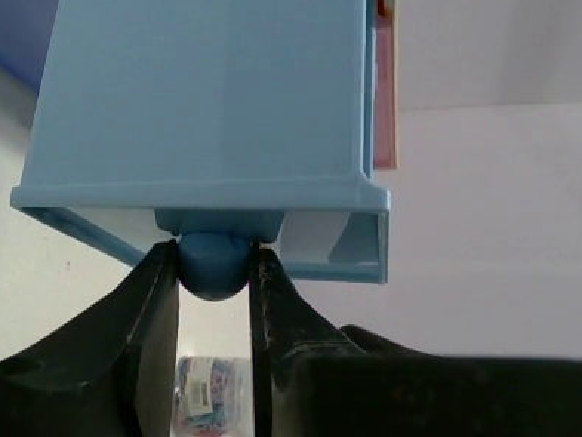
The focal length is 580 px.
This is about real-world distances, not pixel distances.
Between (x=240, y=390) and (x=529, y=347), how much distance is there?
0.485 metres

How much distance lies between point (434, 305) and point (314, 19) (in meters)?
0.732

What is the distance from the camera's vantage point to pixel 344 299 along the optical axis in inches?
32.55

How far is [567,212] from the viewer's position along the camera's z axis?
0.819 metres

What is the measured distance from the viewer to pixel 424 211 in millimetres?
851

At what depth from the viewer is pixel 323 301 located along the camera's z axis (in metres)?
0.830

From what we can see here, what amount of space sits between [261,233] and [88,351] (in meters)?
0.060

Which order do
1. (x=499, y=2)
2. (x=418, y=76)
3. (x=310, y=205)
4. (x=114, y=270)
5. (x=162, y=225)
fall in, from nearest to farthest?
1. (x=310, y=205)
2. (x=162, y=225)
3. (x=114, y=270)
4. (x=499, y=2)
5. (x=418, y=76)

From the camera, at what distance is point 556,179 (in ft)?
2.740

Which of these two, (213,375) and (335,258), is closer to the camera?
(335,258)

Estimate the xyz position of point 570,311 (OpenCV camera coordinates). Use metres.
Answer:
(0.354, 0.118, 0.777)

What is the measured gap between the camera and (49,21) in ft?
0.631

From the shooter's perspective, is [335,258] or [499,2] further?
[499,2]

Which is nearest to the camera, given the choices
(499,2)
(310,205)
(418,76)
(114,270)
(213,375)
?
(310,205)

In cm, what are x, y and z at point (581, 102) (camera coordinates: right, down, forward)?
(41.4, -16.6, 86.3)

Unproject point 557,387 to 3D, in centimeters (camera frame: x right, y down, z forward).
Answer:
(1.5, 1.0, 3.5)

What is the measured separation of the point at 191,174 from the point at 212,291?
3.6cm

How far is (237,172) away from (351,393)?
0.255 feet

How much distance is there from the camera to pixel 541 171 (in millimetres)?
843

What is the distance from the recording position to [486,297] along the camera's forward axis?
799 millimetres

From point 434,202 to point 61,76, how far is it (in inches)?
30.51

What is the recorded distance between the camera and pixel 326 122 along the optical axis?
0.357 feet

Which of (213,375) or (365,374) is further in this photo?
(213,375)
